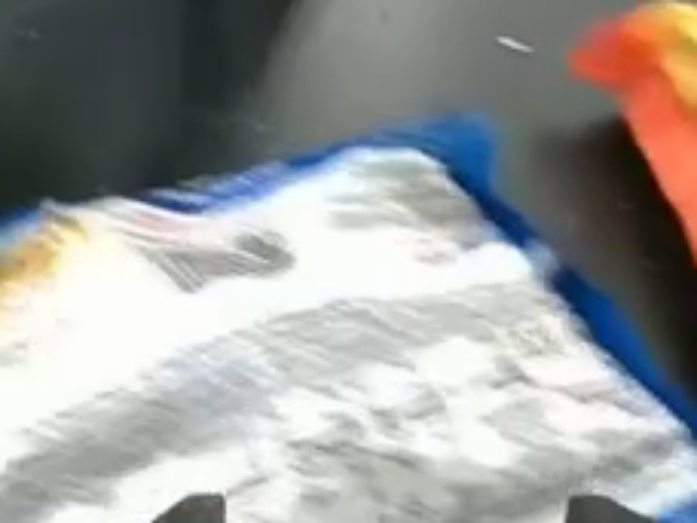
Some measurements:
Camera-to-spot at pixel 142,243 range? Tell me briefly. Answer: 16.3 cm.
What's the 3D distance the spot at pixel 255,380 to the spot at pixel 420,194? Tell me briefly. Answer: About 5.5 cm.
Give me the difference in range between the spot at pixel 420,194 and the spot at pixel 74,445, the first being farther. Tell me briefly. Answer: 4.7 cm farther.
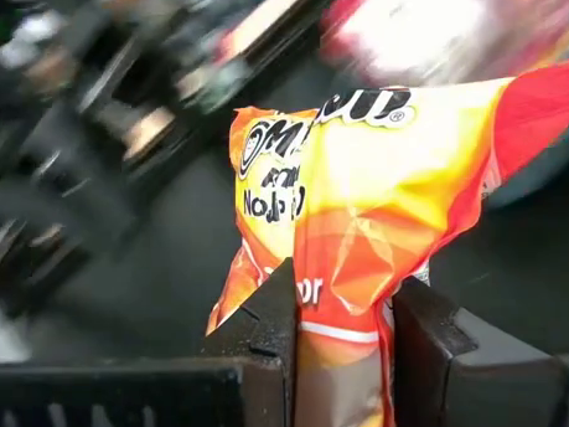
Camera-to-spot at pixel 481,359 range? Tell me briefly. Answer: 5.6 cm.
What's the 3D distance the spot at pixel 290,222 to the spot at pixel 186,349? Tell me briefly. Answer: About 31.4 cm.
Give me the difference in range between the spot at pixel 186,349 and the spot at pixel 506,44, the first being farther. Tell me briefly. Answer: 14.1 cm farther.
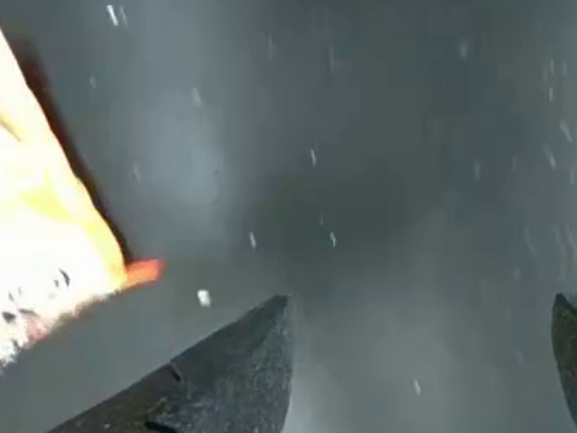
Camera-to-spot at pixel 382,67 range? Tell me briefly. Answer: 25.5 cm.
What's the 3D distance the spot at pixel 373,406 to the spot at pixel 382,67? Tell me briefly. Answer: About 15.8 cm.
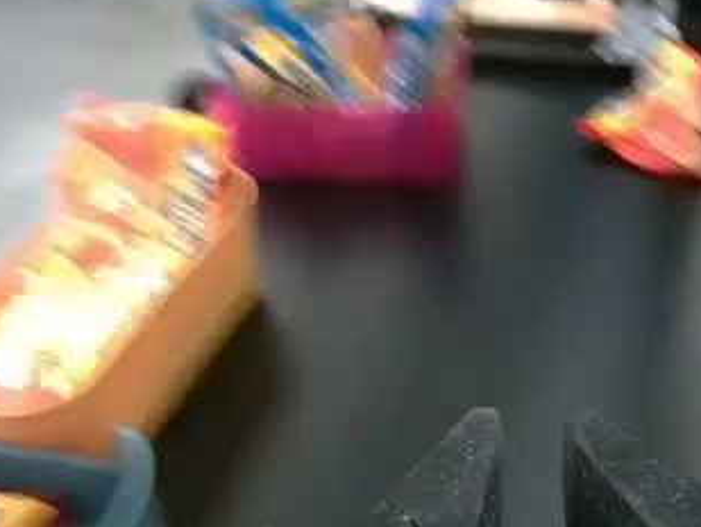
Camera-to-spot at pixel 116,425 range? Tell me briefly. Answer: 38.0 cm.
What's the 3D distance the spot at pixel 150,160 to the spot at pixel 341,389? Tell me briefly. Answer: About 17.4 cm.
